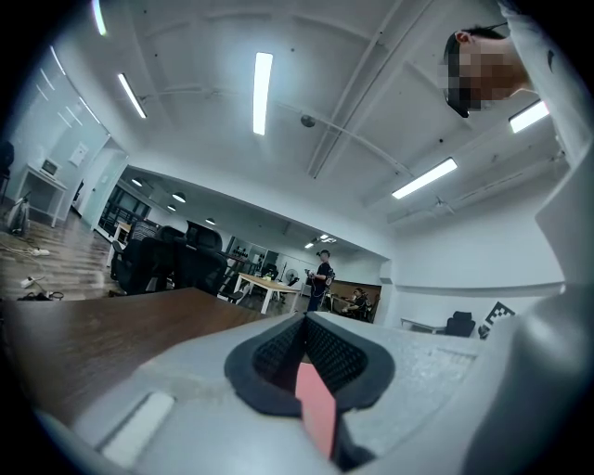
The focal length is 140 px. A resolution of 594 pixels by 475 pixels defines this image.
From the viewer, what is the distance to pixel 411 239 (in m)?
2.934

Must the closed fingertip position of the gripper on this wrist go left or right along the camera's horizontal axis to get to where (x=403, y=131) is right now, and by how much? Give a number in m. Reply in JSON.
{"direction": "right", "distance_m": 1.555}

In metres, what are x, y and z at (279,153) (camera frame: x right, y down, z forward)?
(-0.453, -1.956, 2.850)

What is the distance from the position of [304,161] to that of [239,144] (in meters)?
1.627

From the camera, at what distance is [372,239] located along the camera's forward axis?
10.717 ft

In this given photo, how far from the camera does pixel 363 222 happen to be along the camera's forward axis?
328.5 centimetres

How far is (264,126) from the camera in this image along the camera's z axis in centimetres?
164.5

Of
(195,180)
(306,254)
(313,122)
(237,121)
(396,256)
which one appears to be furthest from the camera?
(306,254)

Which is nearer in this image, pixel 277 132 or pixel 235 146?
pixel 277 132

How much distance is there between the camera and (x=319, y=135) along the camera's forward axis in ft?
7.122

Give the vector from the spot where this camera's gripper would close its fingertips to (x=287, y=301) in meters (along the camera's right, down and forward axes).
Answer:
(-0.448, 2.134, 4.519)

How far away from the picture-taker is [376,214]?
3423mm

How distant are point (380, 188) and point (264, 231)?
3.621 metres

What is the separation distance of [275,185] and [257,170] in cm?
54.0

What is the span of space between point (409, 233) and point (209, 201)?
20.105ft

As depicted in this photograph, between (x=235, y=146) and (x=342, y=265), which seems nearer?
(x=235, y=146)

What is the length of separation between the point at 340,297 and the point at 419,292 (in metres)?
2.830

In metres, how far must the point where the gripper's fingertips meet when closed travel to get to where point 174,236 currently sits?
1.185

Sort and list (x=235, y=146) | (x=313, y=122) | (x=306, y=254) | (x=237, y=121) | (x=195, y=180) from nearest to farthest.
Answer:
(x=313, y=122) < (x=237, y=121) < (x=195, y=180) < (x=235, y=146) < (x=306, y=254)

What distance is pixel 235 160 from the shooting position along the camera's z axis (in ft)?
9.006

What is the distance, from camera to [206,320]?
389mm

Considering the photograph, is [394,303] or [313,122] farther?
[394,303]

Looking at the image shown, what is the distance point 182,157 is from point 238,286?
3.271 meters

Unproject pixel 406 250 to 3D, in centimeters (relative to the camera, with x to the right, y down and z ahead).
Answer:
(268.4, 26.1, 299.5)

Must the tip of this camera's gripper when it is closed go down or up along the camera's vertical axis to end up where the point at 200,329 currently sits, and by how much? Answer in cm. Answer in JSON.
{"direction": "down", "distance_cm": 21.7}

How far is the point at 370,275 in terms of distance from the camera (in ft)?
13.298

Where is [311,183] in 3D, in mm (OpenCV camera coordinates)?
(269, -1317, 3106)
